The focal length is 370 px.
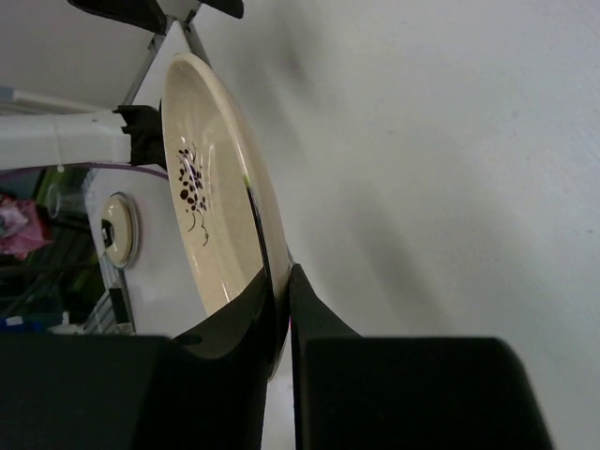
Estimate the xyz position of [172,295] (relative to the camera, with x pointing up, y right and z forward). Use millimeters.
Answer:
(-128, -251, 721)

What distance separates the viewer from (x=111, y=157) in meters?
0.507

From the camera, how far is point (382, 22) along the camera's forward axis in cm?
40.8

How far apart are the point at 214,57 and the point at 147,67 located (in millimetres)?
253

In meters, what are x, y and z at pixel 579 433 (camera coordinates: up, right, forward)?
(-0.162, 0.224, 0.291)

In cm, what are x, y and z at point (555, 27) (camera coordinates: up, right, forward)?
(16.8, 21.1, 30.1)

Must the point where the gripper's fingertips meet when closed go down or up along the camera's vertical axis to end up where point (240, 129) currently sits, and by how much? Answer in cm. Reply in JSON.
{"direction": "up", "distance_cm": 4.8}

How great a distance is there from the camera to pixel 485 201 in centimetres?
33.8

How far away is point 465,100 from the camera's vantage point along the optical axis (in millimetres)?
349

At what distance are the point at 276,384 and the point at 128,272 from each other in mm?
520

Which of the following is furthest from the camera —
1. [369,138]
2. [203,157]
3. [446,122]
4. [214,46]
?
[214,46]

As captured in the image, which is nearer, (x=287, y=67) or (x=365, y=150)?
(x=365, y=150)

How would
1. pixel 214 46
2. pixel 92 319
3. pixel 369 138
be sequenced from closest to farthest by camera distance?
pixel 369 138, pixel 214 46, pixel 92 319

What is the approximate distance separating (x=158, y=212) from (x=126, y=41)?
0.354 metres

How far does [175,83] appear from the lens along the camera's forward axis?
0.175 metres

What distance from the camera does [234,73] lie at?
58.9 cm

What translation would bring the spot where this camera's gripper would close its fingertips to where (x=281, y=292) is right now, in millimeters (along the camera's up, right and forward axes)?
(-4, 0, -28)

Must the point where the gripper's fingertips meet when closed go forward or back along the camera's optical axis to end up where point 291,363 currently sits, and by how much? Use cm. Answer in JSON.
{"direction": "back", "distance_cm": 10.7}

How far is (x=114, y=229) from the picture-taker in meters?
0.853

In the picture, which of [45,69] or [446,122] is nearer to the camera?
[446,122]

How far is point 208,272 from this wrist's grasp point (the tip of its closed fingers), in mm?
85

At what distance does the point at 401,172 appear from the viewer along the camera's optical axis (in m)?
0.395

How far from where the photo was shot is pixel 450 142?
1.178 ft

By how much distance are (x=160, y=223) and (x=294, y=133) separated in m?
0.391

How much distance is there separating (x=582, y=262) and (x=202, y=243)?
293mm

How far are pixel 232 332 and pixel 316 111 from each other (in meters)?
0.434
